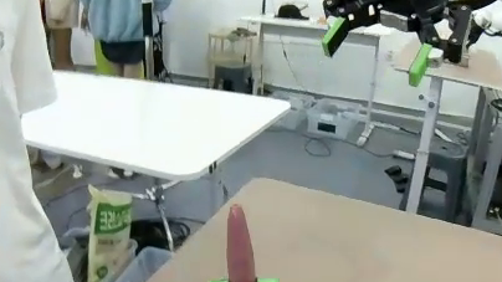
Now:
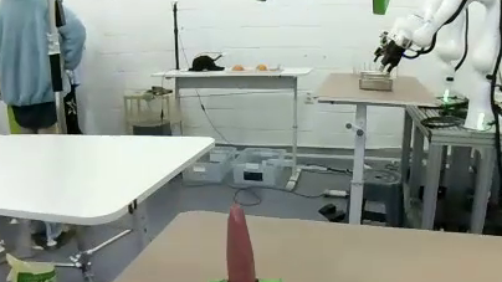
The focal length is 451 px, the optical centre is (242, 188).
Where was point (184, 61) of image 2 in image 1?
[271, 5]
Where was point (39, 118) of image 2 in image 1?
[126, 55]
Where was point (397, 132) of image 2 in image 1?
[472, 101]
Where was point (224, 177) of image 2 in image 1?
[299, 124]
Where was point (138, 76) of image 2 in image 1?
[224, 13]
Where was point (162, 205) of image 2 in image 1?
hidden
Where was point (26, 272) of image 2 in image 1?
[105, 203]
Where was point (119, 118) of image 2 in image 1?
[202, 54]
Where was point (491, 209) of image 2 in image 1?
out of view
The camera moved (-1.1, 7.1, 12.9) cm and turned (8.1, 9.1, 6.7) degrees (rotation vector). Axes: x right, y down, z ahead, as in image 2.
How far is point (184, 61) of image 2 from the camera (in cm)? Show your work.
Same point in image 1: (271, 5)
Lens distortion: too large to triangulate
Estimated depth ≈ 410.0 cm
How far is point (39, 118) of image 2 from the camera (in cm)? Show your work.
Same point in image 1: (126, 55)
Lens distortion: too large to triangulate
Estimated depth ≈ 239.0 cm
